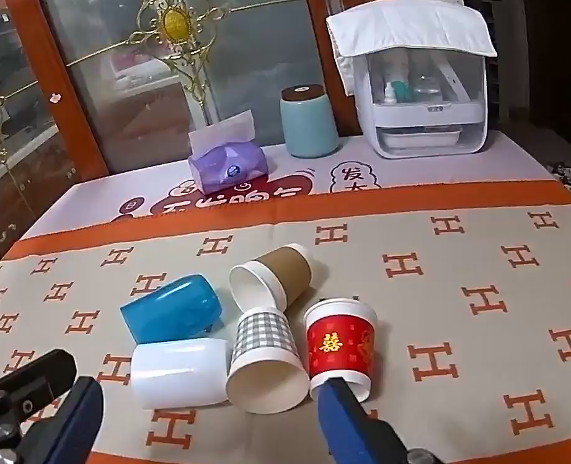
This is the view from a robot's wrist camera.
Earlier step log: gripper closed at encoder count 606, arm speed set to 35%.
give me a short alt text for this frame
Assorted cups on a patterned tablecloth
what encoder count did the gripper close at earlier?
The gripper closed at encoder count 606.
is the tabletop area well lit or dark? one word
Lit
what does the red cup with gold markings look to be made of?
Paper or thin cardboard
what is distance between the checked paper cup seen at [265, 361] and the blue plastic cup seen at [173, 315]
13.9 centimetres
